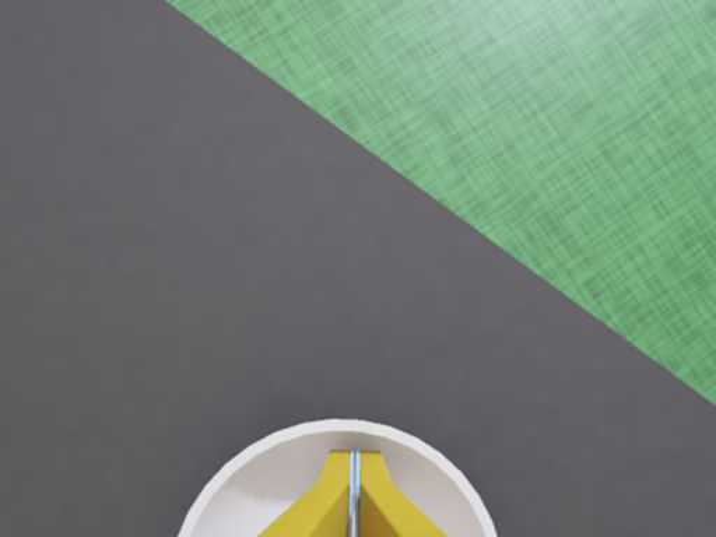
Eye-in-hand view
Prompt: What is the vertical displacement of point 399,245 from the gripper axis in the tool frame?
Response: 7.4 centimeters up

Prompt: So if I just push forward from here, do I pass within 5 centimeters of point 253,498?
Response: yes

Prompt: Operator question: is point 52,225 to the gripper's left in this view?
Response: yes

Prompt: What's the image-vertical offset of point 52,225 from the gripper's line in the wrist camera?
Response: 8.0 centimeters up

